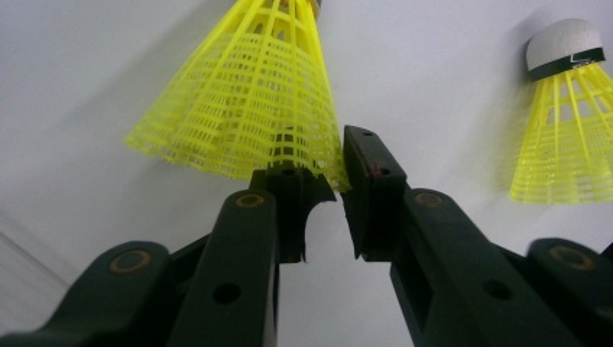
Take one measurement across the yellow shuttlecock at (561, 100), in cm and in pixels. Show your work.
Real size ≈ 7.9 cm
Opposite edges: (561, 20), (561, 203)
Apparent size = 203 - 20 = 183 px
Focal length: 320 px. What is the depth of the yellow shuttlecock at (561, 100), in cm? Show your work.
Distance = focal length × real size / apparent size = 320 × 7.9 / 183 = 13.8 cm
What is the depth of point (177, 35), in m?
0.11
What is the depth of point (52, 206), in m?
0.10
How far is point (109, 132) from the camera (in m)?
0.10
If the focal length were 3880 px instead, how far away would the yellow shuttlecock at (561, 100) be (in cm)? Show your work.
Distance = focal length × real size / apparent size = 3880 × 7.9 / 183 = 167.5 cm
